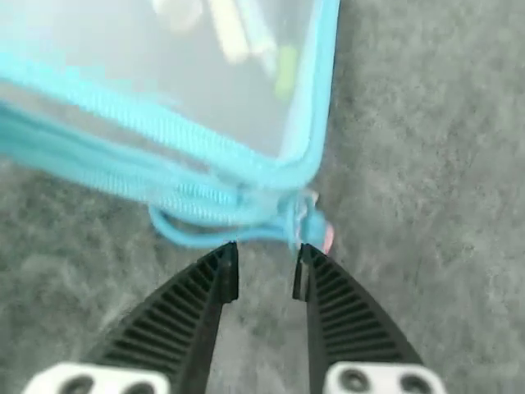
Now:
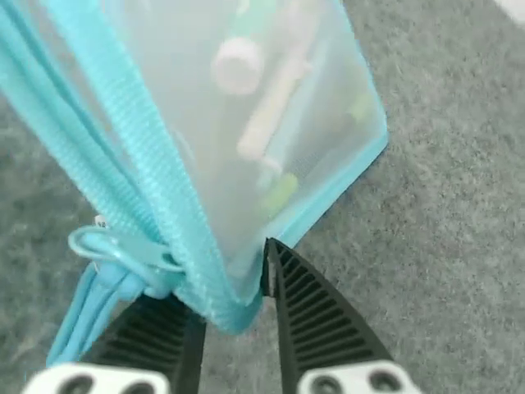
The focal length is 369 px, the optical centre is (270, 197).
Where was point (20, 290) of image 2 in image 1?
[96, 263]
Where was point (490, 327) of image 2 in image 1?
out of view
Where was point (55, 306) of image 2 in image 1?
[131, 275]
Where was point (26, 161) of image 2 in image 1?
hidden
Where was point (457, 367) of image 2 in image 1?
out of view
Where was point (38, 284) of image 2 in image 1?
[113, 256]
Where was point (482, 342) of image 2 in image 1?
out of view
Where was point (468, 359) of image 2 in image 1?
out of view
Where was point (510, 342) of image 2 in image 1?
out of view
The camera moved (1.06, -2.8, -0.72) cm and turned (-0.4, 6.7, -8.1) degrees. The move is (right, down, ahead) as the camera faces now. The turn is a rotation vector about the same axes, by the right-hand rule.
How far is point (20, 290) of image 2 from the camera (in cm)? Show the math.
Same point in image 1: (96, 263)
Lens distortion: small
Corrected for the turn = (96, 263) rotated by (0.4, -6.7, 8.1) degrees = (32, 235)
Parallax in y = 235 - 290 = -55 px
Pixels from centre = 235 - 197 = 38 px
Depth = (focal length * move down - pixels from centre * move ahead) / parallax = (369 * (-2.8) - 38 * (-0.72)) / (-55) = (-1033.2 - (-27.36)) / (-55) = -1005.84 / (-55) = 18.3 cm
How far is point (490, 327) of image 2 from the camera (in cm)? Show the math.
Same point in image 1: out of view, so can't triangulate
Depth by eye ≈ 23.9 cm
